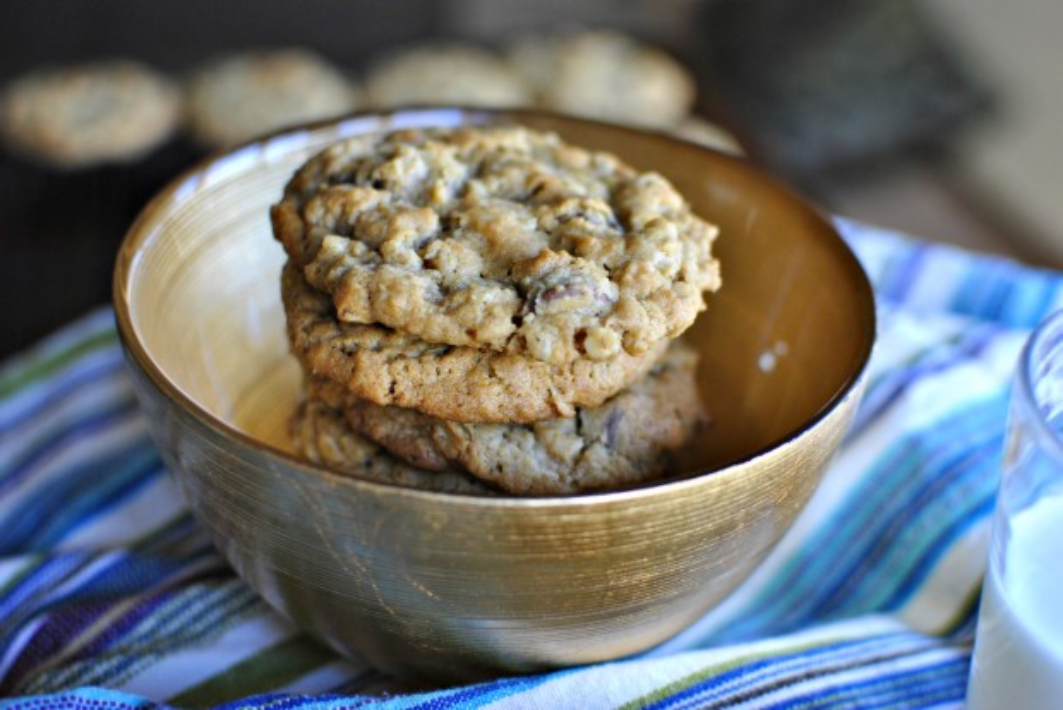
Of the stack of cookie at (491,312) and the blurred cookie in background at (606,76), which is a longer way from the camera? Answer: blurred cookie in background
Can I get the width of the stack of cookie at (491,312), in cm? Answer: 7.6
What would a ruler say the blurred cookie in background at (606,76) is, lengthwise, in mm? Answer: 77
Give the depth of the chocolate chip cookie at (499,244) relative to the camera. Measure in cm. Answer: 31.3
